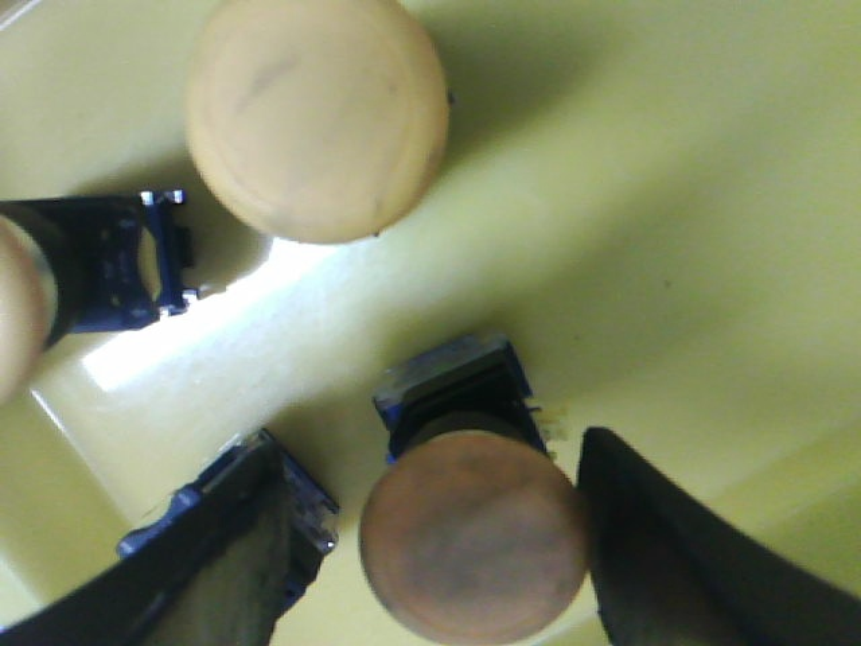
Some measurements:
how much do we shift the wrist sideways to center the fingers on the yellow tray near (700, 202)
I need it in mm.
right 66
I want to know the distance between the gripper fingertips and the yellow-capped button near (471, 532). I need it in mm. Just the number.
15
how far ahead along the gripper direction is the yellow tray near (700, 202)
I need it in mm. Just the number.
70
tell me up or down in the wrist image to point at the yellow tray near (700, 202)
up
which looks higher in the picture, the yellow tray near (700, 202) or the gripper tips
the yellow tray near (700, 202)
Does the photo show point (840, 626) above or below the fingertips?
below
